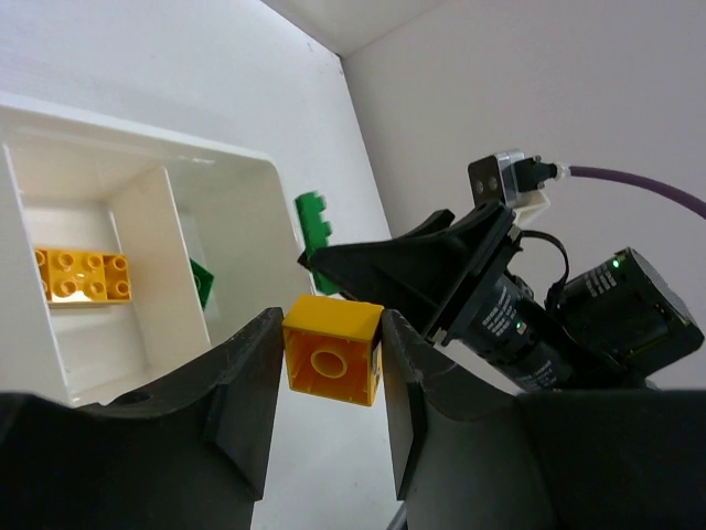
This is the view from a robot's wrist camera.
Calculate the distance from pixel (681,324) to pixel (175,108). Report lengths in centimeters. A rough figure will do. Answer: I'd say 42 centimeters.
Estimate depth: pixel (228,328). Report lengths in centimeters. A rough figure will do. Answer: Close to 36 centimeters.
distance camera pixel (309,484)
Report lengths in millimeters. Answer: I'd say 407 millimeters.
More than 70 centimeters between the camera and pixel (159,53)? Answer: nope
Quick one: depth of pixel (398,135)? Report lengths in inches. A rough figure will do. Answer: Approximately 31 inches.
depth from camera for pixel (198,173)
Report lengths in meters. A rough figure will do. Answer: Depth: 0.30 meters.
